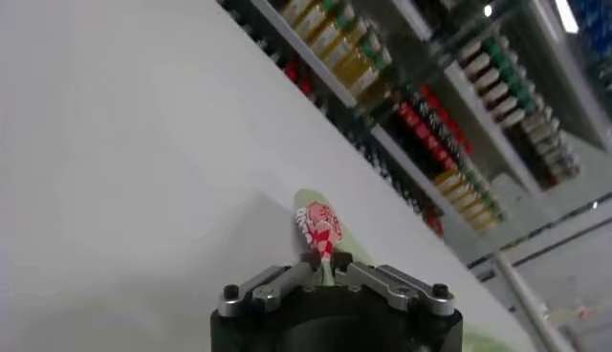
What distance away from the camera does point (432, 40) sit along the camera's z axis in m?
1.117

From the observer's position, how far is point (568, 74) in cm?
122.9

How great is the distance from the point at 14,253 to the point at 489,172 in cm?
202.6

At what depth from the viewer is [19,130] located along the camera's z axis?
159mm

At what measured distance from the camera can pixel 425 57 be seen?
108.7 centimetres

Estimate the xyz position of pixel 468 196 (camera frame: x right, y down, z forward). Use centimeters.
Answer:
(75.7, 7.1, 146.8)

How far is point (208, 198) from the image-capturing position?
0.759 feet

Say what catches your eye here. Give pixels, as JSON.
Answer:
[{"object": "printed cloth", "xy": [318, 229]}]

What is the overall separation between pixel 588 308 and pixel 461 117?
95.1 centimetres

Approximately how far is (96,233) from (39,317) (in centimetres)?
4.3

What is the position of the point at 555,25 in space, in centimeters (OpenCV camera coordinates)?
(91.0, -56.9, 114.3)

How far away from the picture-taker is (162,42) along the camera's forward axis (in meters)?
0.297

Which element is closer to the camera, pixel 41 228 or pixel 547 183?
pixel 41 228

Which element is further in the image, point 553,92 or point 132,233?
point 553,92

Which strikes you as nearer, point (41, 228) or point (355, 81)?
point (41, 228)

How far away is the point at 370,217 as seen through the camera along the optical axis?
443 millimetres

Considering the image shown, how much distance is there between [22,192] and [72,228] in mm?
26

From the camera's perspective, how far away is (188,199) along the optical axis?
217 millimetres
